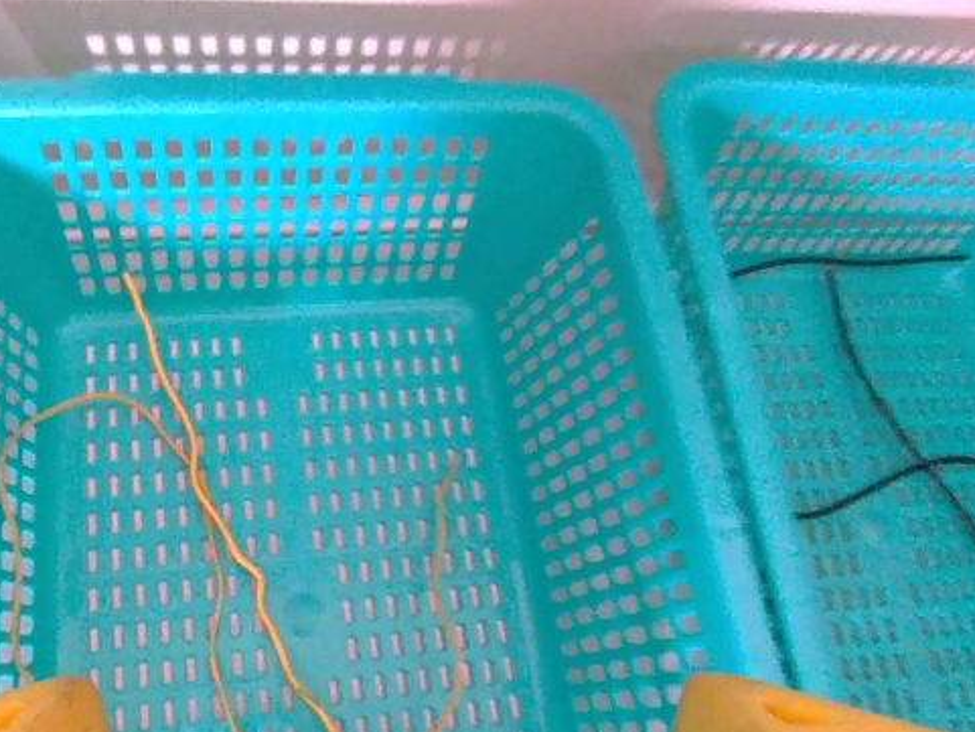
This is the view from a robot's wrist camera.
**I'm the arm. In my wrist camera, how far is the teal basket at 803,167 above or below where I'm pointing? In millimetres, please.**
Looks like 20 millimeters up.

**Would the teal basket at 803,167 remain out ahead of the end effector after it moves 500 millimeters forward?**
no

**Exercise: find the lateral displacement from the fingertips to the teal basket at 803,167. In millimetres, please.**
Something like 190 millimeters to the right.

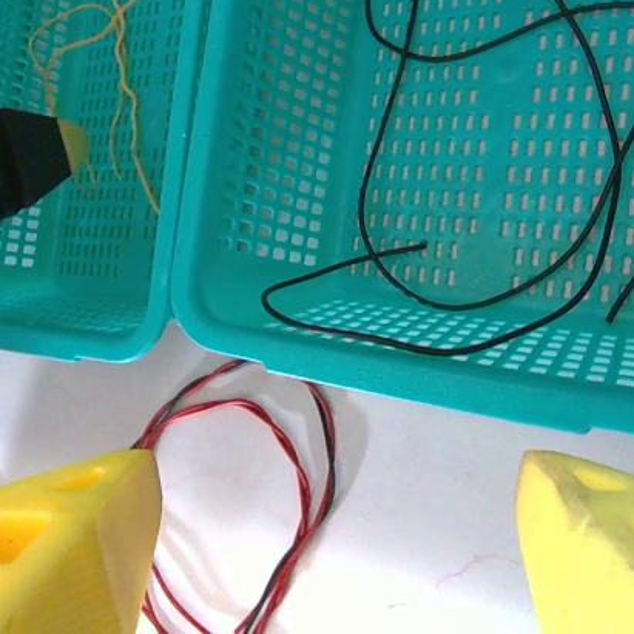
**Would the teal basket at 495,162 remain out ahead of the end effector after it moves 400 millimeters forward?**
no

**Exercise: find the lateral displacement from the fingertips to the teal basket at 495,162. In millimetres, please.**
Something like 89 millimeters to the right.

